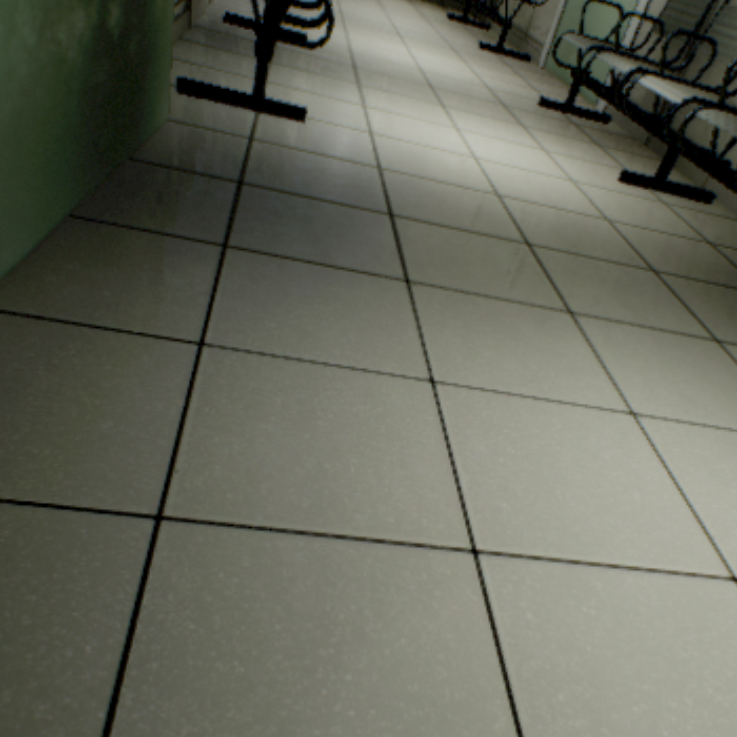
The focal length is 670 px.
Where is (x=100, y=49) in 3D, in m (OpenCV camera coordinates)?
(-0.64, -0.75, 1.72)

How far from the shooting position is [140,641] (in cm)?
81

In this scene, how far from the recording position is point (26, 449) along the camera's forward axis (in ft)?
3.44

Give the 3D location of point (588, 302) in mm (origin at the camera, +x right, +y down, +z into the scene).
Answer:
(683, -192, 2111)

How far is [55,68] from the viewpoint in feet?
4.88

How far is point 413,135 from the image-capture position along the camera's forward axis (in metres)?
3.34

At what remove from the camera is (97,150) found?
5.97 feet

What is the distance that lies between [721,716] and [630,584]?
24 cm

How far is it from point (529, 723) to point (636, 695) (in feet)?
0.61

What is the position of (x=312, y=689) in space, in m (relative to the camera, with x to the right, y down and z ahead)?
(-0.07, 0.41, 0.81)

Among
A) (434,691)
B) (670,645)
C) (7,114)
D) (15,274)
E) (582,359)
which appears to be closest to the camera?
(434,691)

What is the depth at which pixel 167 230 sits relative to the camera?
1.83m

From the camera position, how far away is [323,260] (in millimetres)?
1907

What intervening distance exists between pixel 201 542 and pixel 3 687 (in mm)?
309

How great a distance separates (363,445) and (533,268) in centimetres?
122

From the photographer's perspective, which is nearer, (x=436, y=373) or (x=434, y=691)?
(x=434, y=691)

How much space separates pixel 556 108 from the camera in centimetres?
494

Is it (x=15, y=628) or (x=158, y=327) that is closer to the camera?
(x=15, y=628)

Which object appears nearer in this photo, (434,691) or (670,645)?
(434,691)

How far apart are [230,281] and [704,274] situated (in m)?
1.89

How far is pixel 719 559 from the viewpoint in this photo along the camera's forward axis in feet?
3.95

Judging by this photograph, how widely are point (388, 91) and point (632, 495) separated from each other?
332cm

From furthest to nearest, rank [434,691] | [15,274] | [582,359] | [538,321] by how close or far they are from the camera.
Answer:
[538,321] → [582,359] → [15,274] → [434,691]
